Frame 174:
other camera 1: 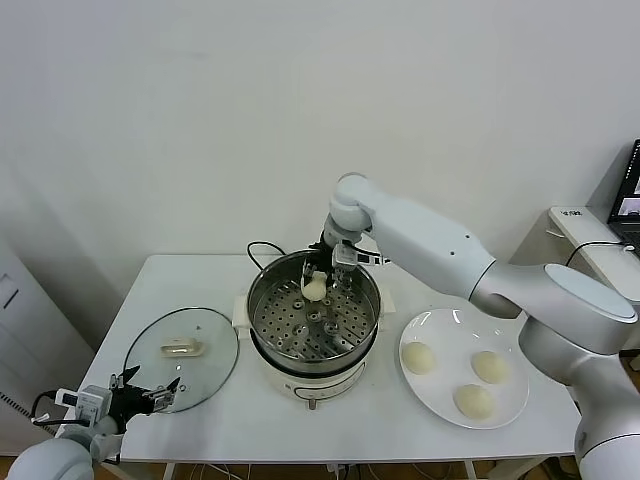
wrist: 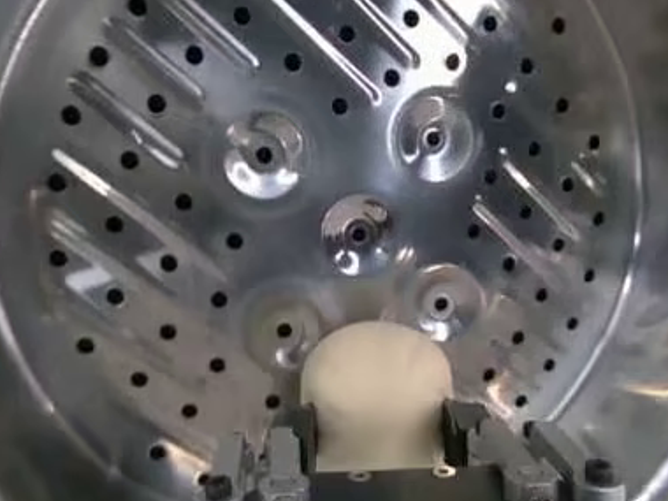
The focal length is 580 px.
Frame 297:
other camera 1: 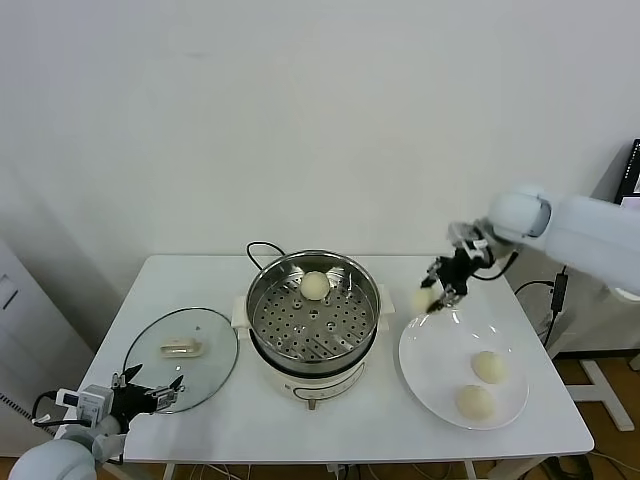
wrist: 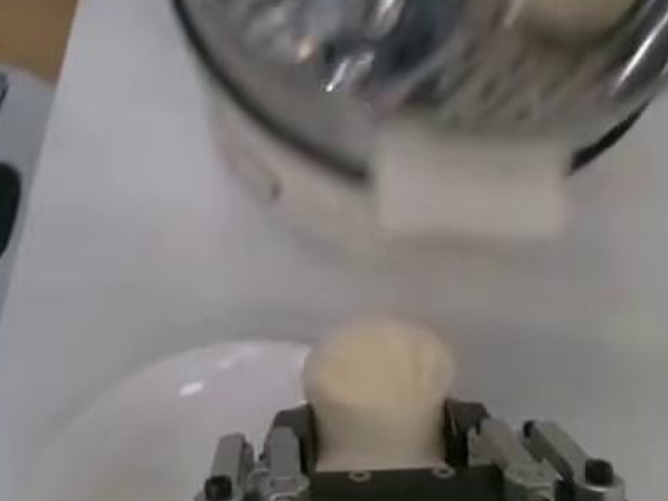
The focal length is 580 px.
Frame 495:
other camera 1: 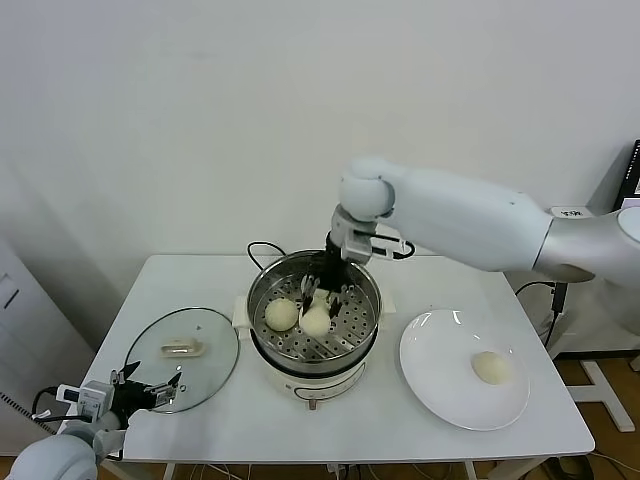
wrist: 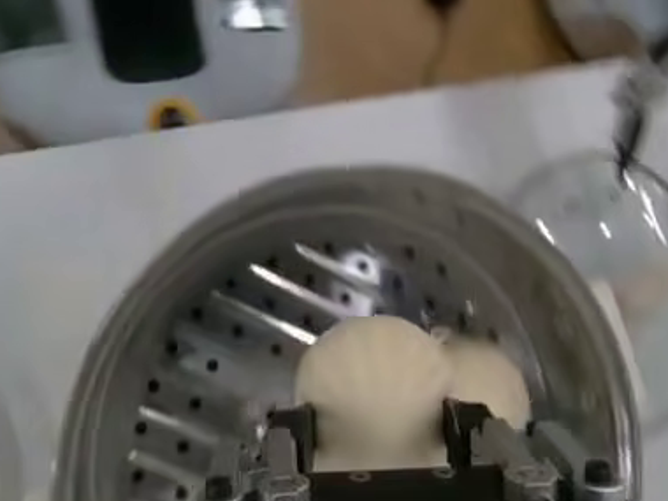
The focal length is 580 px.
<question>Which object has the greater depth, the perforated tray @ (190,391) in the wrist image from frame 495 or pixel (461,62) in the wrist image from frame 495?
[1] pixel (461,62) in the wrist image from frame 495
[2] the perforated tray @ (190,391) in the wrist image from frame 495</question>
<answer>[1]</answer>
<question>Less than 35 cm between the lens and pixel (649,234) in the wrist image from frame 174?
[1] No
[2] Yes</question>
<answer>[2]</answer>
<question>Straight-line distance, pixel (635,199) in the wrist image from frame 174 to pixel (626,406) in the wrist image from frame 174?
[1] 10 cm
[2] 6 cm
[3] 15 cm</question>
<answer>[1]</answer>
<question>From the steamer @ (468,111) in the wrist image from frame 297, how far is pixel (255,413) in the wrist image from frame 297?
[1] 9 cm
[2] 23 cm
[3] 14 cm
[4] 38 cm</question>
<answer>[2]</answer>
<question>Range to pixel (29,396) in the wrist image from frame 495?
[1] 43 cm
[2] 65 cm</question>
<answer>[1]</answer>
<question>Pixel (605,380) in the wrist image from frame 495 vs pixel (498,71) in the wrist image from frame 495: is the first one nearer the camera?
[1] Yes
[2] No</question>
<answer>[1]</answer>
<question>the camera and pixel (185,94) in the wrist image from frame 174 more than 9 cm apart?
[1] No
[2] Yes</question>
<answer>[2]</answer>
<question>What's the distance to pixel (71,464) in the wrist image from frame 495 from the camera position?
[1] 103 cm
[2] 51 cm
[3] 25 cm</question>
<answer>[3]</answer>
